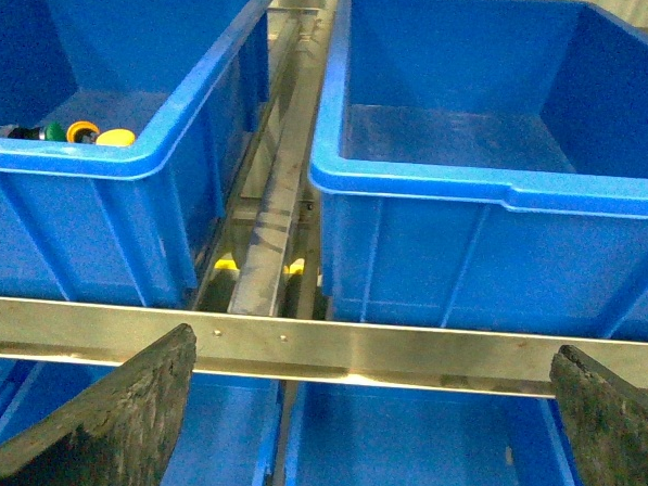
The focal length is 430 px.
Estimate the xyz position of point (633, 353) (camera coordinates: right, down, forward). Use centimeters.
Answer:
(22.7, 8.1, 30.9)

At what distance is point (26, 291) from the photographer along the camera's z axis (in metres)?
0.363

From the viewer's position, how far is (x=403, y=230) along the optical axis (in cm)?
28.7

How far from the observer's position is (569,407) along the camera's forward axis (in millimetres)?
90

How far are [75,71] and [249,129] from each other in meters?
0.340

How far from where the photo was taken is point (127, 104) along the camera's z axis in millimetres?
665

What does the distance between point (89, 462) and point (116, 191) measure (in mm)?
249

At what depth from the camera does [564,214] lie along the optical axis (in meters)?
0.262

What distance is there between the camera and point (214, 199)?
1.400ft

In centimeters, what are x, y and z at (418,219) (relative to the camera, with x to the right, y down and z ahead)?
(6.1, -1.5, 27.8)

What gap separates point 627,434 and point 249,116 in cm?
54.0

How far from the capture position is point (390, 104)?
713 millimetres

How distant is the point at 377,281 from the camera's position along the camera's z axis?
32.7cm

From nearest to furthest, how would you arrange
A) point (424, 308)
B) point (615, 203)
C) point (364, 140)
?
point (615, 203)
point (424, 308)
point (364, 140)

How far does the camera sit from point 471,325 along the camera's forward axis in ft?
1.156

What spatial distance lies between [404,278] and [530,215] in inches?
3.87

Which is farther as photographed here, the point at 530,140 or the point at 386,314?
the point at 530,140

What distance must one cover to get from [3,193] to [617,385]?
337 millimetres

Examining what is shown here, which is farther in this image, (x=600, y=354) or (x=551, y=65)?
(x=551, y=65)

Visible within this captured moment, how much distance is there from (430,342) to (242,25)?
362 mm

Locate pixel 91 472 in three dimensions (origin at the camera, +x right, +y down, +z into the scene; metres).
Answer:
(-0.035, 0.034, 0.064)

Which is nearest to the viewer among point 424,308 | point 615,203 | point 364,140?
point 615,203

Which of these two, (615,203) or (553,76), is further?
(553,76)
